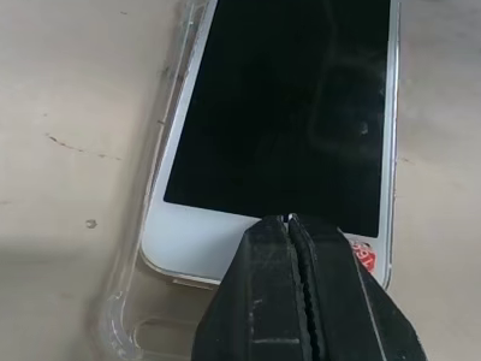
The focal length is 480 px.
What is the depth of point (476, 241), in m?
0.124
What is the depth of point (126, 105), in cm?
12.8
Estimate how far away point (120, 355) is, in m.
0.097
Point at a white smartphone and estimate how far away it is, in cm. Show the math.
Pixel: (284, 123)
Edge pixels: (178, 101), (395, 110)
Span in the image = √((395 - 178)² + (110 - 101)²) = 217 px
Real span ≈ 5.7 cm
Distance = focal length × real span / span in the image = 480 × 5.7 / 217 = 12.6 cm
